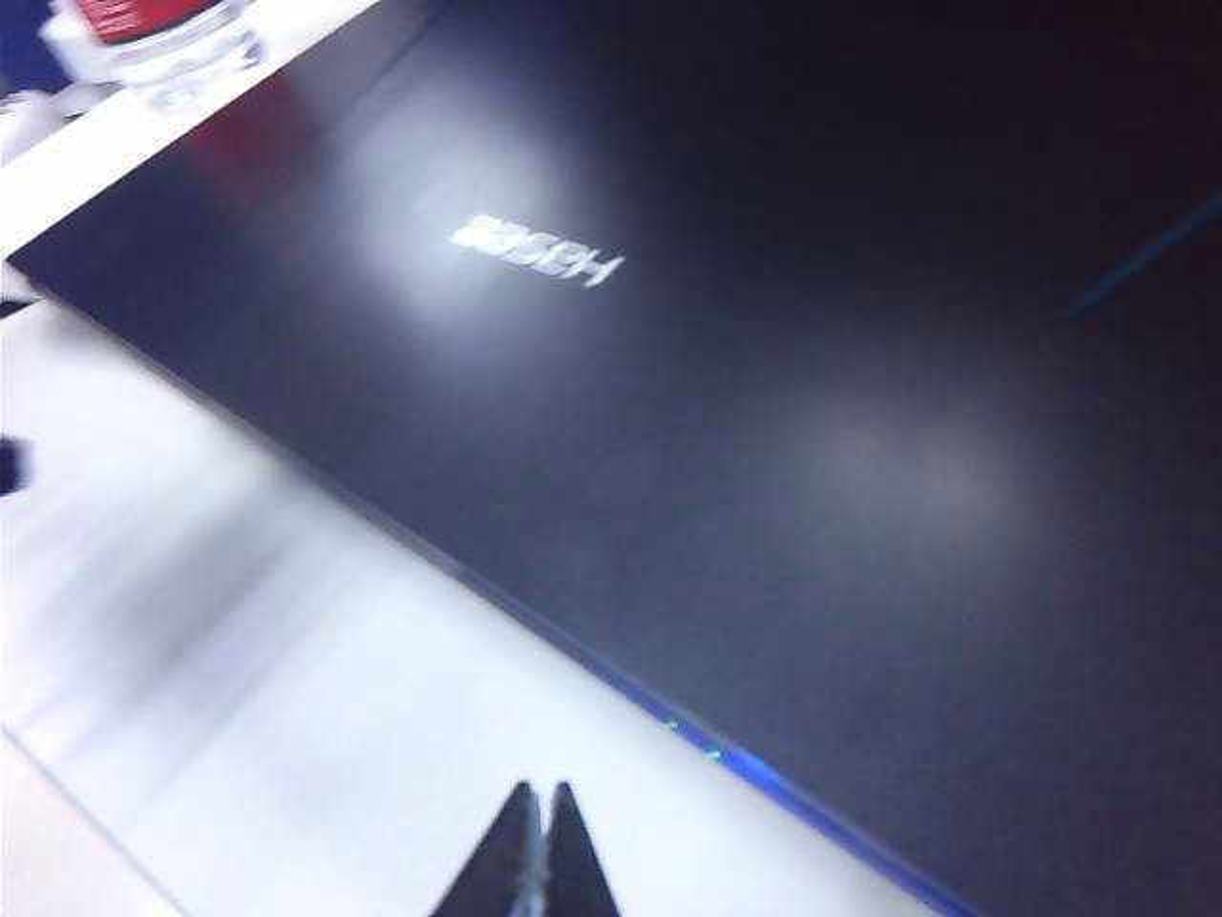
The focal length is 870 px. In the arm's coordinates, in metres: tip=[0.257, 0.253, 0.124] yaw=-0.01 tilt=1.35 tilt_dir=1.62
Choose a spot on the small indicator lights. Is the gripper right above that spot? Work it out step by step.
Small indicator lights: at (673, 725)
Spot straight below the gripper: (617, 898)
Offset right in the picture ≈ 0.007 m
Offset up in the picture ≈ 0.026 m
Picture right, in the arm's axes = (cos(yaw), sin(yaw)) = (cos(-0.01), sin(-0.01)) = (1.000, -0.010)
Picture up, in the arm's axes = (-sin(yaw), cos(yaw)) = (0.010, 1.000)
Move = offset right * picture right + offset up * picture up = 0.007 * (1.000, -0.010) + 0.026 * (0.010, 1.000) = (0.007, 0.026) m
Target = tip + move = (0.257, 0.253) + (0.007, 0.026) = (0.264, 0.279) m
Length of the move = sqrt(0.007^2 + 0.026^2) = 0.027 m
Lined up (within 0.02 m)? 0.027 >= 0.02, so no
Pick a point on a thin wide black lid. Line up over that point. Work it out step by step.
Thin wide black lid: at (766, 344)
Spot straight below the gripper: (617, 898)
Offset right in the picture ≈ 0.031 m
Offset up in the picture ≈ 0.102 m
Picture right, in the arm's axes = (cos(yaw), sin(yaw)) = (cos(-0.01), sin(-0.01)) = (1.000, -0.010)
Picture up, in the arm's axes = (-sin(yaw), cos(yaw)) = (0.010, 1.000)
Move = offset right * picture right + offset up * picture up = 0.031 * (1.000, -0.010) + 0.102 * (0.010, 1.000) = (0.032, 0.102) m
Target = tip + move = (0.257, 0.253) + (0.032, 0.102) = (0.289, 0.355) m
Length of the move = sqrt(0.032^2 + 0.102^2) = 0.107 m
Lined up to begin with (within 0.02 m)? 0.107 >= 0.02, so no
